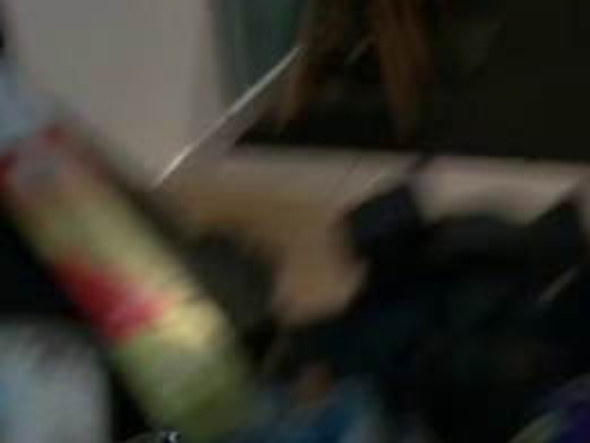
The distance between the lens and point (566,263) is 27.0 cm.
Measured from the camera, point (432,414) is 25.9 cm away.
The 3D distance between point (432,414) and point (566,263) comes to 6.1 cm.
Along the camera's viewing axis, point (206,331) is 27.1 cm out.
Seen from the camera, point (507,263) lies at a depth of 27.4 cm.
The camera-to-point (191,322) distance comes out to 27.2 cm.
